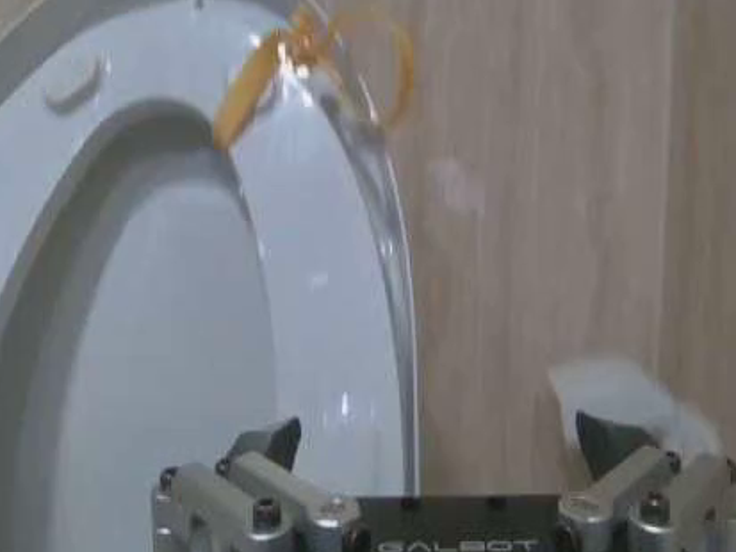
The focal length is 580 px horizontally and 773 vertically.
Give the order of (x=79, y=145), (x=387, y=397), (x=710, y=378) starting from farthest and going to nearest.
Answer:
(x=710, y=378) → (x=79, y=145) → (x=387, y=397)

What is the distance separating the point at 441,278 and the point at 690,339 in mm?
293

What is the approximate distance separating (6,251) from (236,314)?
0.154 m

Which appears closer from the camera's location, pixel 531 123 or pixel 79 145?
pixel 79 145

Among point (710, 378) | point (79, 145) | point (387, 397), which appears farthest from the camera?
point (710, 378)

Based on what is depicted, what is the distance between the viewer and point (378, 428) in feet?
1.152

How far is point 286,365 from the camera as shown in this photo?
0.371 metres

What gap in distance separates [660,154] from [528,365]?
0.816 feet

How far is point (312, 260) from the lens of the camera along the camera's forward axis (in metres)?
0.386

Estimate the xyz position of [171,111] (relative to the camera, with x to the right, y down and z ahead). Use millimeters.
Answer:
(-143, -92, 436)

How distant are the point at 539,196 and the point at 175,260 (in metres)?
0.419

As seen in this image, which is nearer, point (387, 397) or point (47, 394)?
point (387, 397)

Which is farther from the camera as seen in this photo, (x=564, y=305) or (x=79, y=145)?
(x=564, y=305)

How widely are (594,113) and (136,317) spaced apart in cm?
52.4

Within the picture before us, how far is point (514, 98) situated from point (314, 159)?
0.359 meters

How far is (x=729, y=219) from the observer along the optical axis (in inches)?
22.20

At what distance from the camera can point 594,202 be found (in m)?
0.665

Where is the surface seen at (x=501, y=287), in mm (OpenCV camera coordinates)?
(160, 10, 675)

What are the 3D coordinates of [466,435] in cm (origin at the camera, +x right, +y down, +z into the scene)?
(11.7, 14.0, 67.5)

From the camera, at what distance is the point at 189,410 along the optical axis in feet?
1.419

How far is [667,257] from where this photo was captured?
65.6 cm

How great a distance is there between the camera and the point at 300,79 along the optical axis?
41.9 cm

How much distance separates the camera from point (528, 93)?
2.211 feet
